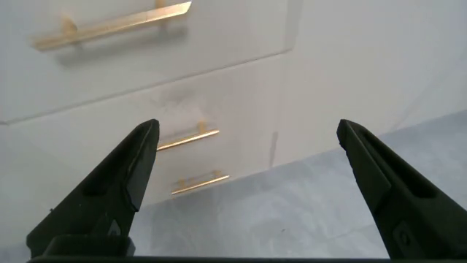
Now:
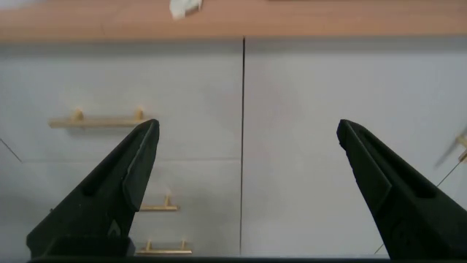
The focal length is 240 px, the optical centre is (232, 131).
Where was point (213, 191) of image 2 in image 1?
[246, 104]
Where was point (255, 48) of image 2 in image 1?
out of view
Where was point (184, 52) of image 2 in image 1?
out of view
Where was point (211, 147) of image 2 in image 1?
[249, 45]
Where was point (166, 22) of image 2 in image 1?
out of view
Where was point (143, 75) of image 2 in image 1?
out of view
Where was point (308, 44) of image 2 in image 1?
out of view
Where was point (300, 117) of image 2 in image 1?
out of view
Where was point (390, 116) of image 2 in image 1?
out of view
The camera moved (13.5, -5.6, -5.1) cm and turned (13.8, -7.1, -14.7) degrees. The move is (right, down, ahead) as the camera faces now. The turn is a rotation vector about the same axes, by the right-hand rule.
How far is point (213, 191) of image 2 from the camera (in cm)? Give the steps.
In image 1: (246, 104)
Lens distortion: small
Without the rotation = (246, 104) rotated by (-13.8, 7.1, 14.7) degrees = (275, 170)
Shift in x = 275 − 213 = 62 px
Pixels from centre = 275 − 232 = 43 px
Depth = (focal length × move right − pixels from centre × move ahead) ÷ shift = (240 × 13.5 − 43 × (-5.1)) ÷ 62 = (3240 − (-219.3)) ÷ 62 = 3459.3 ÷ 62 = 55.8 cm
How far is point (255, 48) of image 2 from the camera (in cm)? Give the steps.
In image 1: out of view, so can't triangulate
Depth by eye ≈ 30.0 cm
